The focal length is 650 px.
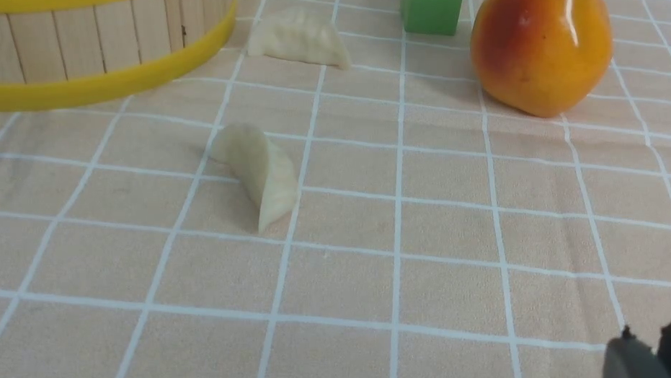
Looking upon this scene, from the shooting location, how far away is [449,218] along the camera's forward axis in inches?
11.99

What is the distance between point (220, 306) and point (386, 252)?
0.075 metres

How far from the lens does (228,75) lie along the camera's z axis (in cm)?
38.2

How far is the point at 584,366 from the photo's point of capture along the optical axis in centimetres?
24.8

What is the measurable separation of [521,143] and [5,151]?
10.11 inches

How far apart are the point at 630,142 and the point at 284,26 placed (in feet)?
0.717

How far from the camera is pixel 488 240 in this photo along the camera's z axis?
0.972 feet

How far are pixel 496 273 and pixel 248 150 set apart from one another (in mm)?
132

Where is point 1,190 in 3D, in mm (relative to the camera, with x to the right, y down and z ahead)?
(-144, 1, 296)

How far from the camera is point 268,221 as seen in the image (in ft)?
0.964

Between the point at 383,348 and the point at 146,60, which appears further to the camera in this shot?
the point at 146,60

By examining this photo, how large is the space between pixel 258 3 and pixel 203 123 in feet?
0.459

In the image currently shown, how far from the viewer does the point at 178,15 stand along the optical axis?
0.356m

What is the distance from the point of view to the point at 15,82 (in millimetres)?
326

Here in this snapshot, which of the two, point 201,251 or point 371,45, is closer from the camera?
point 201,251

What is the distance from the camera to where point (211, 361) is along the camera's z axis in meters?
0.239

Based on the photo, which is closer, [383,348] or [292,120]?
[383,348]

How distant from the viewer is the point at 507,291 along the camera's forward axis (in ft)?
0.899

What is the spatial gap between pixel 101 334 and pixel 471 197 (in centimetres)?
17.6

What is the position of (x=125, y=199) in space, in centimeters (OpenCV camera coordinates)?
(-9.3, 0.5, 29.9)

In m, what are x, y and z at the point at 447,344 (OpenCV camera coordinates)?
(0.044, 0.061, 0.252)
